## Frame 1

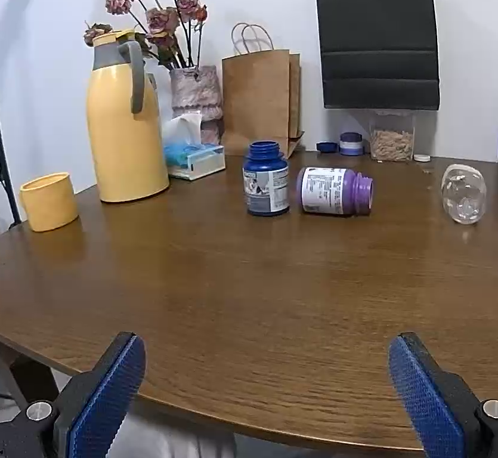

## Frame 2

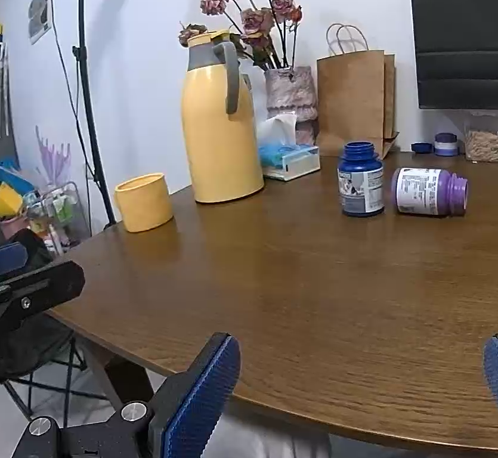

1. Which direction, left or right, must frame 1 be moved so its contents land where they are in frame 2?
Right.
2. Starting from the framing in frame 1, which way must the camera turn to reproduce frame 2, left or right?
Left.
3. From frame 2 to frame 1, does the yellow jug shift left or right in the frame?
Left.
